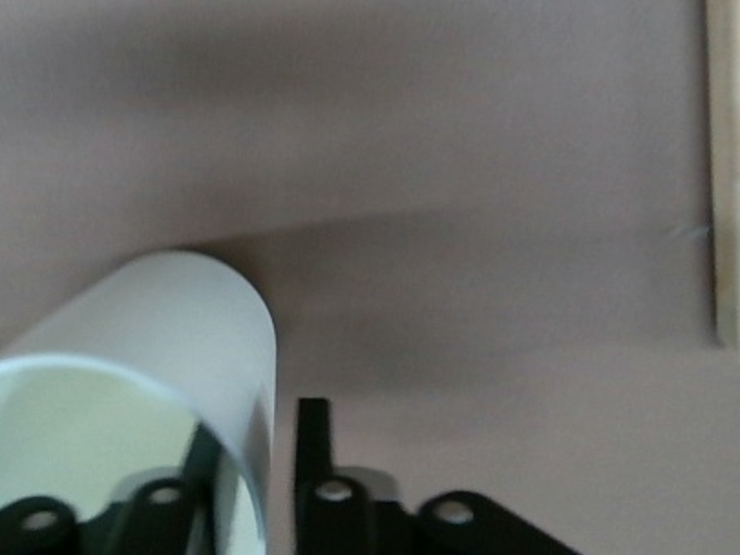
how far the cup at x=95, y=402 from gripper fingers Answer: about 2.1 inches
